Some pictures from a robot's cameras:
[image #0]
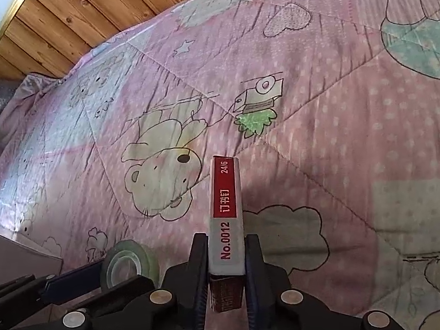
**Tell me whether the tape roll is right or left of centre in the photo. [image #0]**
left

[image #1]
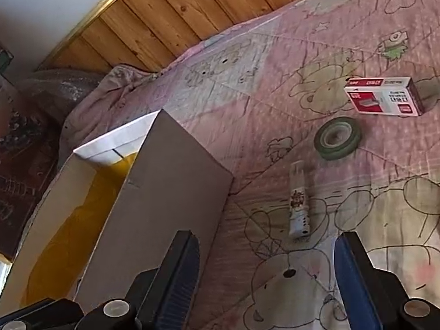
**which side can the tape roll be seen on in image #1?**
right

